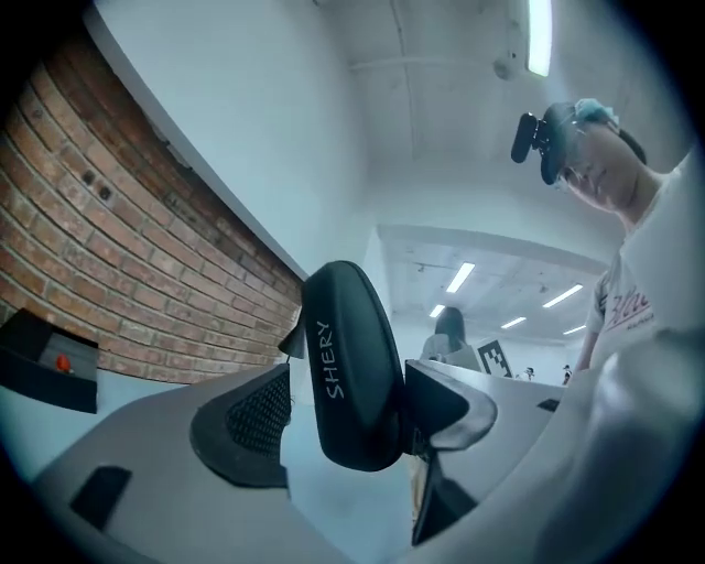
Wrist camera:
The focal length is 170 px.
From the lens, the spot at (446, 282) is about 3.07m away.
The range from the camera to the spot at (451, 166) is 1.45m.
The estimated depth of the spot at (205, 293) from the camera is 0.50m.
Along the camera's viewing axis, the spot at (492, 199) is 1.13m out.
